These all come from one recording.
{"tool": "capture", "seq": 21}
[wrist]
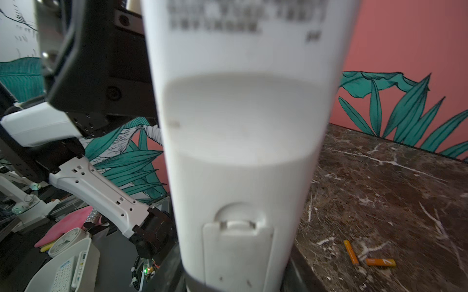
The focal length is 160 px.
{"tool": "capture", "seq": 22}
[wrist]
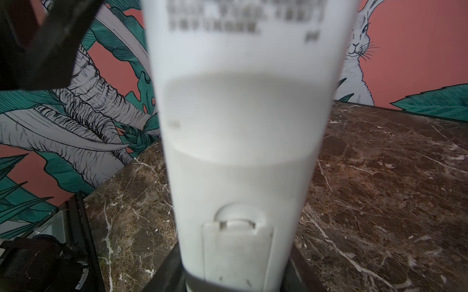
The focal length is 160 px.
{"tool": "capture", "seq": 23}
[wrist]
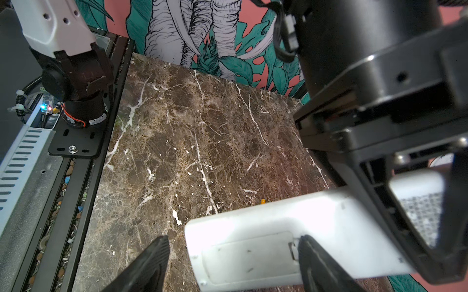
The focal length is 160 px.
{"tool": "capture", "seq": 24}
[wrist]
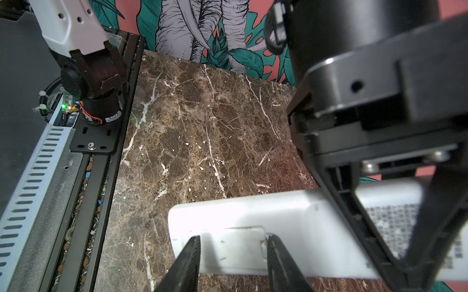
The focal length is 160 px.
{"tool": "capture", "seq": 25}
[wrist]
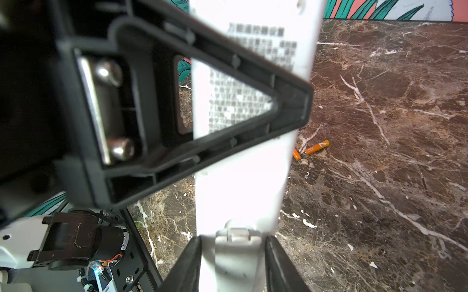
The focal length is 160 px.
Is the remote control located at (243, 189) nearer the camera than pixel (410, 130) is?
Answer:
Yes
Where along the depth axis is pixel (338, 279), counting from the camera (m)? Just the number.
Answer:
0.23
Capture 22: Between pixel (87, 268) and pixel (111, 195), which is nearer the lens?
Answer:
pixel (87, 268)
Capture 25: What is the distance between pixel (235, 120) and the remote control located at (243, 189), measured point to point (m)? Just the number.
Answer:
0.03
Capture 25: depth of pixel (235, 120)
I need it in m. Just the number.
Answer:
0.07
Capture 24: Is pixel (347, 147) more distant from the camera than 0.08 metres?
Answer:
No
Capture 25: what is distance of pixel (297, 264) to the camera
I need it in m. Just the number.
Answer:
0.25
